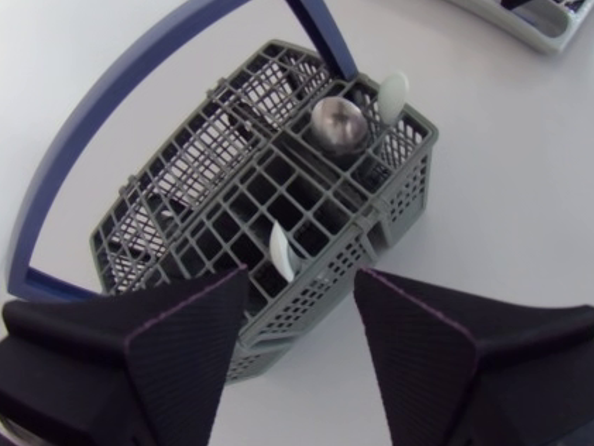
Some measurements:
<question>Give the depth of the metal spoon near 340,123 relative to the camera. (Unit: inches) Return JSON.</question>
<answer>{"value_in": 5.7}</answer>
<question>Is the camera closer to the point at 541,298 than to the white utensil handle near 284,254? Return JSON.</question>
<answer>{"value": false}</answer>
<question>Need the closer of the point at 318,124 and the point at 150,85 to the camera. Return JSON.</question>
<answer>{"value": "point at 318,124"}</answer>
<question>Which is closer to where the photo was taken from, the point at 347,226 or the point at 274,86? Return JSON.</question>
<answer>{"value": "point at 347,226"}</answer>
